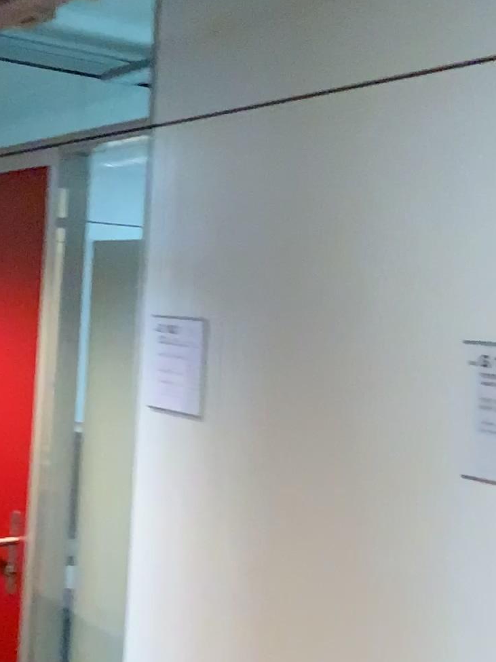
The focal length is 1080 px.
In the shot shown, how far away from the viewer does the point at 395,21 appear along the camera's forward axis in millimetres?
1877

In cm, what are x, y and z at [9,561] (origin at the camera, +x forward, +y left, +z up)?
(299, 65, -63)

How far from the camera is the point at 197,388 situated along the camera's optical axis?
2.34m

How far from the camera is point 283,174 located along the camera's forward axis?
6.95 ft

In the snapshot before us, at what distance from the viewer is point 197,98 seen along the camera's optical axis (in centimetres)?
236

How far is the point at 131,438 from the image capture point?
8.78 ft

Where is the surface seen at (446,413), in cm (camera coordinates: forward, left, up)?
(178, -32, -13)

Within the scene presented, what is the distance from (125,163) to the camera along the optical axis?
111 inches

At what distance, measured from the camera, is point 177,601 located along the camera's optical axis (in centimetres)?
239

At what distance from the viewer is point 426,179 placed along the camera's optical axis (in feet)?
5.97

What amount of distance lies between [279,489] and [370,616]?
0.31 m

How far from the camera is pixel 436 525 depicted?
1789 millimetres

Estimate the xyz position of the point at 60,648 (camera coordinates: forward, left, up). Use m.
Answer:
(2.94, 0.50, -0.84)
